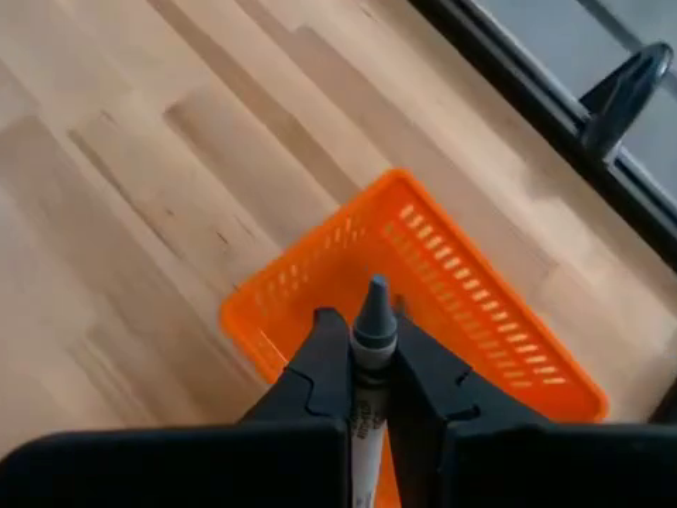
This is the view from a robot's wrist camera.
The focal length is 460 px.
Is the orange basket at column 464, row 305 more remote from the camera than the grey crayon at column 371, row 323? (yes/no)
Yes
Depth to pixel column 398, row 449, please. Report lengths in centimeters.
I'd say 8.2 cm.
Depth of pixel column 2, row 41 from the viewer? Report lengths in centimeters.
The camera is 25.7 cm from pixel column 2, row 41.
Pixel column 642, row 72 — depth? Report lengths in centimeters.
The camera is 28.2 cm from pixel column 642, row 72.
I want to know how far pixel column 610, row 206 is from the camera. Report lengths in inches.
The depth is 12.0 in.
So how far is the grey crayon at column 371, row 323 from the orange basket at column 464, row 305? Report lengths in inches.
They're about 6.8 in apart.
